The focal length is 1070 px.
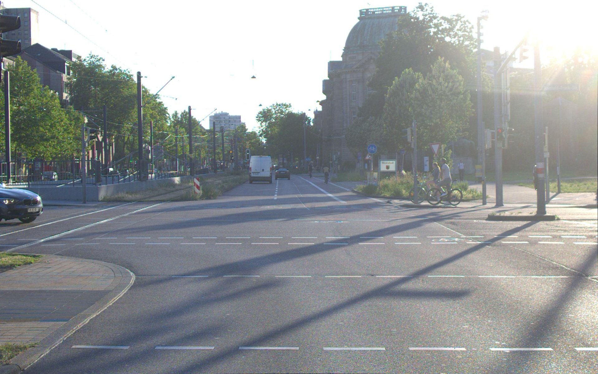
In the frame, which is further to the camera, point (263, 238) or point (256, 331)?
point (263, 238)

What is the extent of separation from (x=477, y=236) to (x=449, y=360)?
15002 millimetres

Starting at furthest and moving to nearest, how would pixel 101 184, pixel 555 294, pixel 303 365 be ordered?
1. pixel 101 184
2. pixel 555 294
3. pixel 303 365

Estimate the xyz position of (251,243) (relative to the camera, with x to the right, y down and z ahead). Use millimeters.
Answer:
(-909, 1195, 21338)

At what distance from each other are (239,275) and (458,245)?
22.4ft

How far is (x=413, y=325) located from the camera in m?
10.4

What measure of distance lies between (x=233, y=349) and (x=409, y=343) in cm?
155

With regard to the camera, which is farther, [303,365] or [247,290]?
[247,290]

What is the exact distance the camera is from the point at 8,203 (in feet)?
95.4

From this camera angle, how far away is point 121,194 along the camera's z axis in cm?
4890

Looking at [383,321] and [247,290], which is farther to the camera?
[247,290]

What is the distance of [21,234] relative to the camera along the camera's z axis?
24743 mm

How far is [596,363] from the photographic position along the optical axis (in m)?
8.45

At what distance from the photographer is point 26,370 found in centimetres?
789

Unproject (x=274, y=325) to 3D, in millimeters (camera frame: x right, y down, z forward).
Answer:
(-219, 1366, 10310)

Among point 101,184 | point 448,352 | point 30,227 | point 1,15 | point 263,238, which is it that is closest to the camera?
point 448,352

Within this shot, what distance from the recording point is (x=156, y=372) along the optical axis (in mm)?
7860

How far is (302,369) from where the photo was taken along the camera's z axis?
321 inches

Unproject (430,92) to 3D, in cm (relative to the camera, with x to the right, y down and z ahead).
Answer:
(741, -496, 5900)

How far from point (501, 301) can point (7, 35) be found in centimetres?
626

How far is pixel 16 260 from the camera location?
17.4m

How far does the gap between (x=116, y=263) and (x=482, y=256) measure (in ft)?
20.3

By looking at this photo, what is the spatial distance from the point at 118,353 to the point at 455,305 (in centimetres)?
473
